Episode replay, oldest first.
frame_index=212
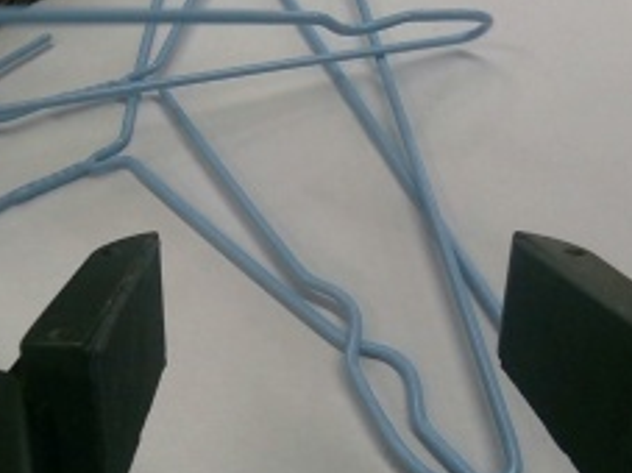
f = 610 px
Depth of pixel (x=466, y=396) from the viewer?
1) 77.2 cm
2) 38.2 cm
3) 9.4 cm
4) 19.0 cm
4
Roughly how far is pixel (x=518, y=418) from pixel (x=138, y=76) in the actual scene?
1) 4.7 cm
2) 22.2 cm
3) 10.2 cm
2
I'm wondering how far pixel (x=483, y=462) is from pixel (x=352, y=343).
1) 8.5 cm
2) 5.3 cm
2
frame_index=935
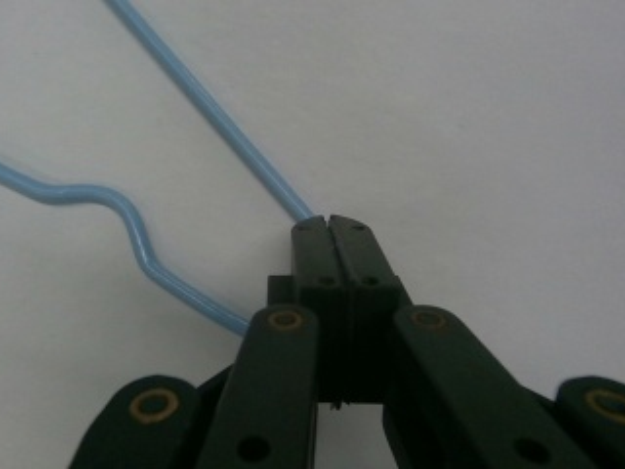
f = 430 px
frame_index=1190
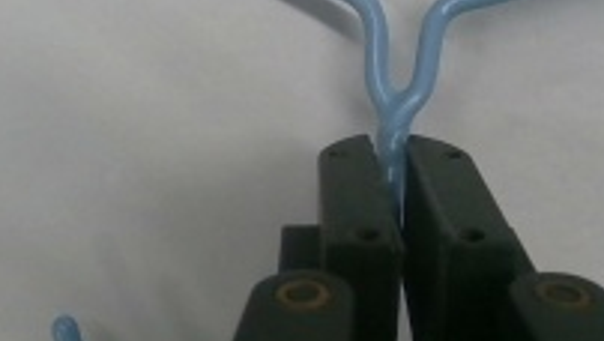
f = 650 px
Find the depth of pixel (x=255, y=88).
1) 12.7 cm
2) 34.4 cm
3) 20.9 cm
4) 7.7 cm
1
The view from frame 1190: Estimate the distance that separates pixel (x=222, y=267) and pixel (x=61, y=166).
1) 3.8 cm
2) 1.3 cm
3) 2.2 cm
1
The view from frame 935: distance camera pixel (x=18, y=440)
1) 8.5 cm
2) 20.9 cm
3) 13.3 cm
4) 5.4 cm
3
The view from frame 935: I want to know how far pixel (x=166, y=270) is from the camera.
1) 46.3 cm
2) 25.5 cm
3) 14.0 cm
3
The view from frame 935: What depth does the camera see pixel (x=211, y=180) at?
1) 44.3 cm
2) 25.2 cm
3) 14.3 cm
3
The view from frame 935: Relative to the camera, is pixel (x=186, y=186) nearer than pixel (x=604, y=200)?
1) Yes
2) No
1
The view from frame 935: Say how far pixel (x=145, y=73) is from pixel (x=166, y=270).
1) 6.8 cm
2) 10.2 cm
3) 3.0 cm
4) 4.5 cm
1
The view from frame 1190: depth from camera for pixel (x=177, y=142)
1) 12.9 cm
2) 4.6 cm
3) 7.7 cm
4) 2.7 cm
1
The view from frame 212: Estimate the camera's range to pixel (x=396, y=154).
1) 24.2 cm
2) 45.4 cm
1
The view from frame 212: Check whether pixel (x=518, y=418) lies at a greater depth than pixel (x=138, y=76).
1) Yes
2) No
2
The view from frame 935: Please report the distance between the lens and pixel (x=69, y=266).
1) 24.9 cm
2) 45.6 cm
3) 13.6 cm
3
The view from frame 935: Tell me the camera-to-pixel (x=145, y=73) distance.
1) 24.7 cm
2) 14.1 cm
2
